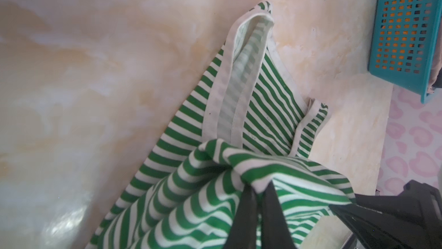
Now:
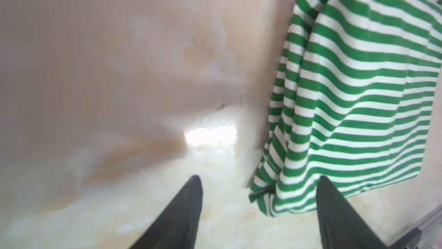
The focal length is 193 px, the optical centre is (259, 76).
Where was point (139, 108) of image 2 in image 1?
out of view
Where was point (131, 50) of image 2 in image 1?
out of view
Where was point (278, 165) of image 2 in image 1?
out of view
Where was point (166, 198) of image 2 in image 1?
out of view
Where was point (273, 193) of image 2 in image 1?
out of view
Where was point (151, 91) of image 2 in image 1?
out of view
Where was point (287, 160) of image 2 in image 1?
out of view
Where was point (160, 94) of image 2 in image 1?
out of view
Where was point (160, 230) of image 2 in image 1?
on the gripper
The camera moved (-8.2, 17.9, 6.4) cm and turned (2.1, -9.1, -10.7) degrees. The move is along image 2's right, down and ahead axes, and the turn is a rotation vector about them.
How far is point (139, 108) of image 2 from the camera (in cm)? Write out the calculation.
Match in image 1: out of view, so can't triangulate
Depth by eye ≈ 9.0 cm
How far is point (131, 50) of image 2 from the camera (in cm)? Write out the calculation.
Match in image 1: out of view, so can't triangulate
Depth by eye ≈ 8.3 cm
